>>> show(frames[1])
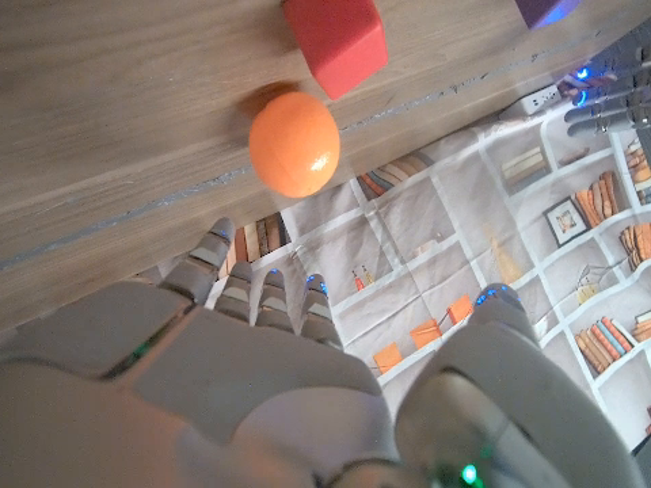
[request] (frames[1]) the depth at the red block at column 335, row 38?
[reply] 0.154 m.
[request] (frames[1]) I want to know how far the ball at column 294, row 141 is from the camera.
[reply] 0.217 m.
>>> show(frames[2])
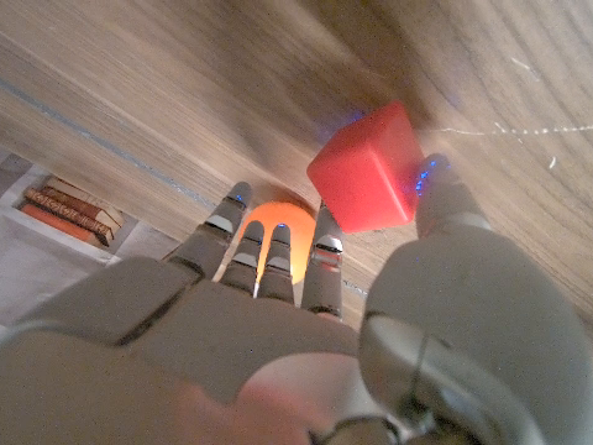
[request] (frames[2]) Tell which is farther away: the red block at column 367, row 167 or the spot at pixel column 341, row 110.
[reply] The spot at pixel column 341, row 110.
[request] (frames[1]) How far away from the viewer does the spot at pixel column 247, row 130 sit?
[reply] 0.265 m.
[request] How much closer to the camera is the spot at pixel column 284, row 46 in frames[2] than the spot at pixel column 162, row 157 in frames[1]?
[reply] 0.097 m.
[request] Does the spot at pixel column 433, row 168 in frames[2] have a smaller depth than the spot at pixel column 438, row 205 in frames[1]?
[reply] Yes.
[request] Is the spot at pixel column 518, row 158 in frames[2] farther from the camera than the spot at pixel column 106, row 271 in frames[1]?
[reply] No.
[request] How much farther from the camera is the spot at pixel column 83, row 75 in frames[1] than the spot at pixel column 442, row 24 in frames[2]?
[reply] 0.040 m.
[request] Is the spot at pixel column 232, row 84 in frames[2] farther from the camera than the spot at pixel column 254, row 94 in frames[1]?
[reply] No.
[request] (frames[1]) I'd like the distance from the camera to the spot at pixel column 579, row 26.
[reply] 0.459 m.
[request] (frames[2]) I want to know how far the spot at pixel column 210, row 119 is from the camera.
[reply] 0.211 m.
